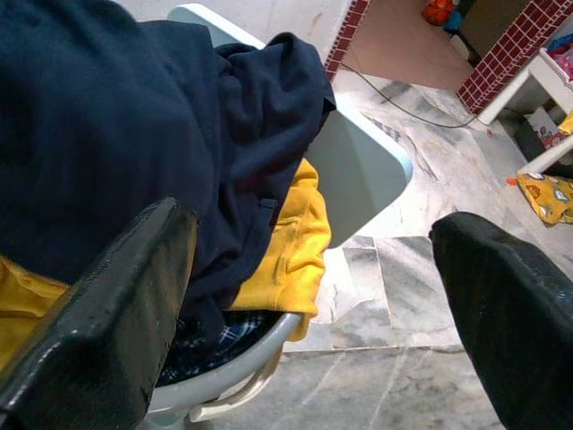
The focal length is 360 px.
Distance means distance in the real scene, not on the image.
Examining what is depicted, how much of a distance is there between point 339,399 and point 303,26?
1238mm

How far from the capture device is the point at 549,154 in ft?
5.004

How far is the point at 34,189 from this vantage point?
19.7 cm

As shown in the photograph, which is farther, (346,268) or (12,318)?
(346,268)

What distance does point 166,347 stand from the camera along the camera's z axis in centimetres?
8.4

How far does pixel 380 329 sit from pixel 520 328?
101.4 cm

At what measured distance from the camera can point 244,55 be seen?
0.323m

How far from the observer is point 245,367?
281 millimetres

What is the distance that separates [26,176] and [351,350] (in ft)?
2.948

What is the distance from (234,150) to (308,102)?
0.086 metres

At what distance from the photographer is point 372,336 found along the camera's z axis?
985mm

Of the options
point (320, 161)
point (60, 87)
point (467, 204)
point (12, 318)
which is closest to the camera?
point (60, 87)

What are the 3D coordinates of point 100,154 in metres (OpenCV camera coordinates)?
(-0.110, -0.034, 0.213)

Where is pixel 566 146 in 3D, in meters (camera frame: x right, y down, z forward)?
(1.155, -0.269, 1.468)

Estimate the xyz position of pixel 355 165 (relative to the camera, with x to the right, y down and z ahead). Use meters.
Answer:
(0.084, -0.056, 0.435)

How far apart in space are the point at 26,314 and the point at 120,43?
19.2 centimetres

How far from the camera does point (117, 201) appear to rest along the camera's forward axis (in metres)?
0.216

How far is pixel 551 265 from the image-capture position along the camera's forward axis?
0.221 feet

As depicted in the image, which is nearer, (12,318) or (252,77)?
(12,318)

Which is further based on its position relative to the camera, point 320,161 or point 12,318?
point 320,161

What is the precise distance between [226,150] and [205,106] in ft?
0.126

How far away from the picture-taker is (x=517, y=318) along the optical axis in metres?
0.065

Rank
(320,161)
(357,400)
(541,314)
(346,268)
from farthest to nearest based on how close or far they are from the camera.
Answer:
(346,268) > (357,400) > (320,161) > (541,314)
